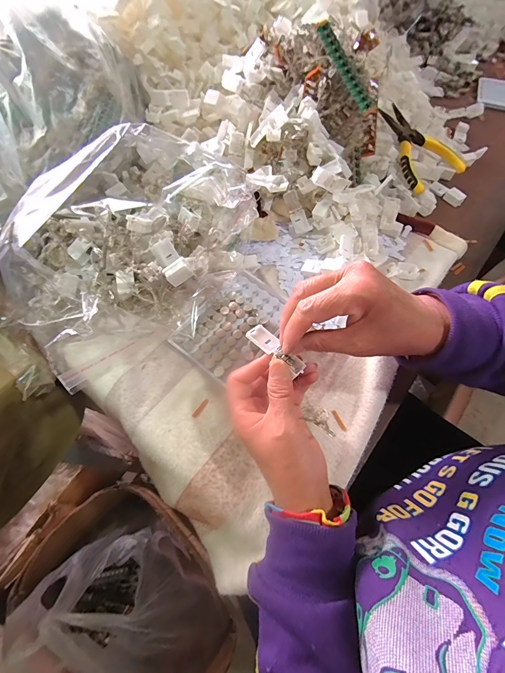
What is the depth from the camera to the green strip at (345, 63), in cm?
40.2
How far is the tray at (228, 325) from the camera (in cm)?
36.0
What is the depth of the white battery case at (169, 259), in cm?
31.7
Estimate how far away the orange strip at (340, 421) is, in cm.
32.2
